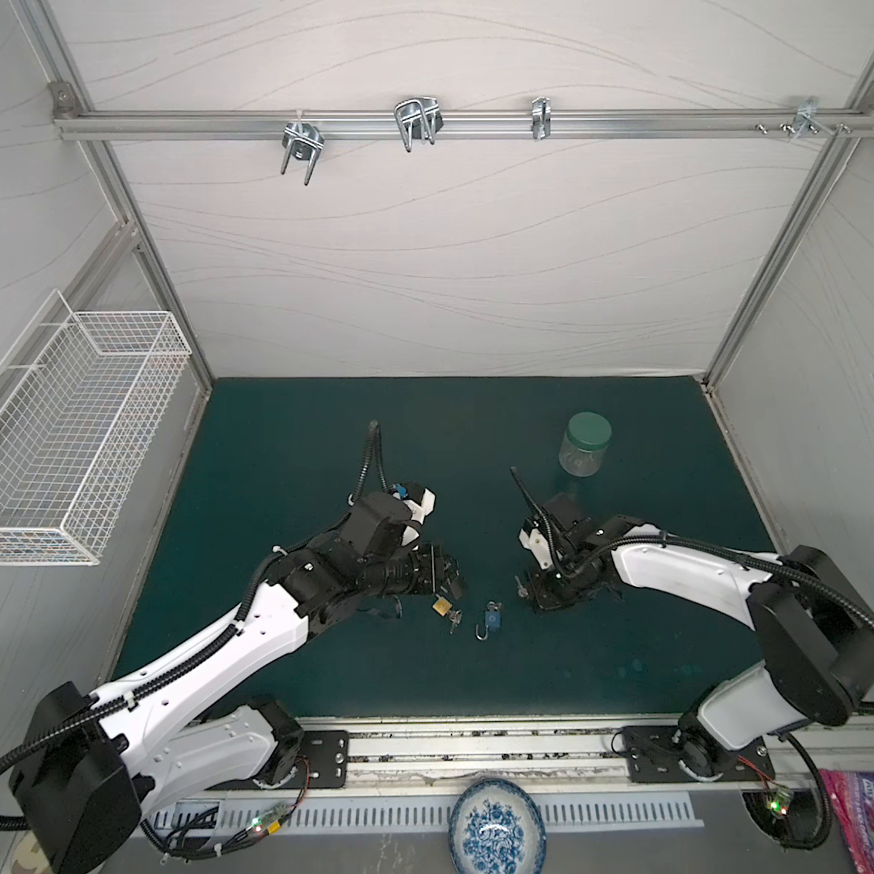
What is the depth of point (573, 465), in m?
1.096
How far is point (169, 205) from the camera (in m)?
0.947
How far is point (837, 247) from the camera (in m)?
0.905
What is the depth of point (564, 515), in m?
0.736
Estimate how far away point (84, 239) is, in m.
0.848
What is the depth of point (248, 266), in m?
1.033
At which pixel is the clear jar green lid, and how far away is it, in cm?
(588, 433), 101.1 cm
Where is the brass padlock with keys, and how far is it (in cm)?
(441, 605), 89.0 cm
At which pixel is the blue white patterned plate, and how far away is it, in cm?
(496, 826), 69.7 cm
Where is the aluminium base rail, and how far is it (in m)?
(393, 753), 0.769 m
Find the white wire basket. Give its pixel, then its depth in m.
(45, 459), 0.699 m
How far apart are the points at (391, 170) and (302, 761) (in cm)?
92.0
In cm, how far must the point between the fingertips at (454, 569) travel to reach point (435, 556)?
10.5
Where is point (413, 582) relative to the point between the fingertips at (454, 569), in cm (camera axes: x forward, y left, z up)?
-9.6, 5.4, 0.9
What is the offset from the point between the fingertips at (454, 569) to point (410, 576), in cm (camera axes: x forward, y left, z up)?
-10.0, 5.7, 1.7
